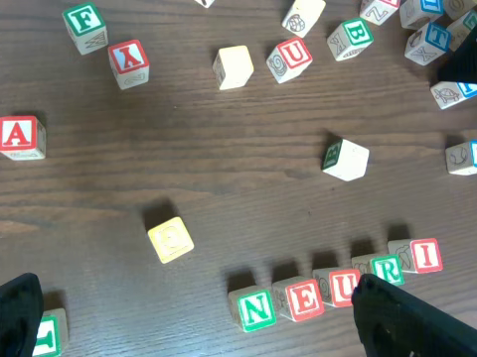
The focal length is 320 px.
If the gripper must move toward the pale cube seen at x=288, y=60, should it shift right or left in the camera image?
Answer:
Right
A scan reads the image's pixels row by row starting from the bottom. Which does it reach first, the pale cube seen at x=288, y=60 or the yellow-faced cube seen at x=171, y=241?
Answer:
The yellow-faced cube
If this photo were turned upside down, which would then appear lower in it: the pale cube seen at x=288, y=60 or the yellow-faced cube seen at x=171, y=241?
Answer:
The pale cube
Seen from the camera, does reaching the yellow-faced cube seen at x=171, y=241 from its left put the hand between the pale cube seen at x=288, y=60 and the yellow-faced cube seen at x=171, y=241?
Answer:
No
